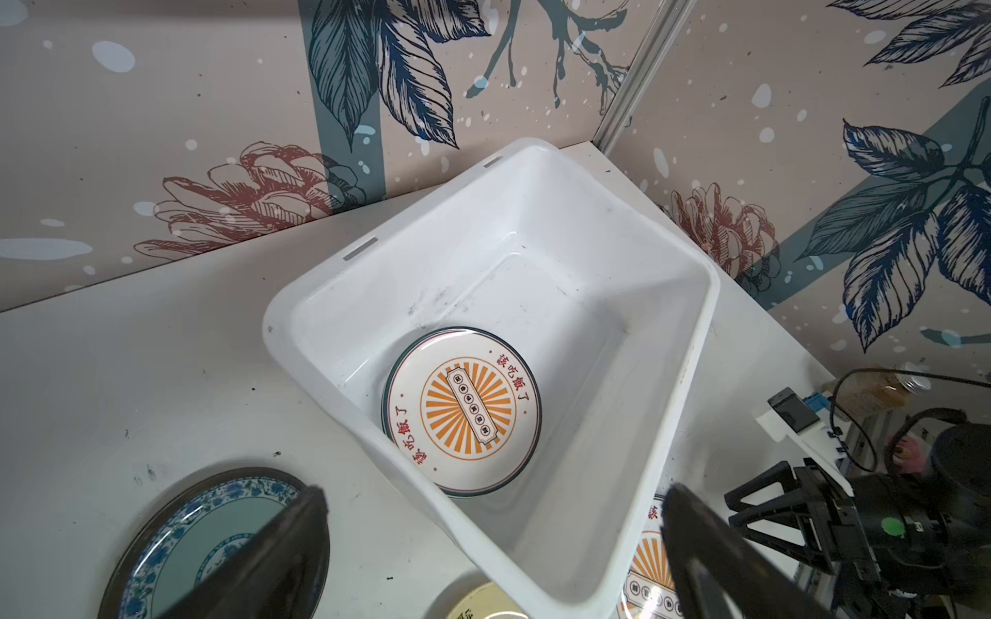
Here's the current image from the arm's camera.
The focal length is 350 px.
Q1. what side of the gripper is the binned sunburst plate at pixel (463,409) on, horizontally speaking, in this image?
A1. Left.

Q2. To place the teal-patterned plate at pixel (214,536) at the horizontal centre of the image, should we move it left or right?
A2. Right.

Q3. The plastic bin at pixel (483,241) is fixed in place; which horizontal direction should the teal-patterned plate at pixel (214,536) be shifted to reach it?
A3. Right.

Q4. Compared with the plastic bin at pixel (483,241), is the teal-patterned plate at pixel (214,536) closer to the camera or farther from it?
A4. Closer.

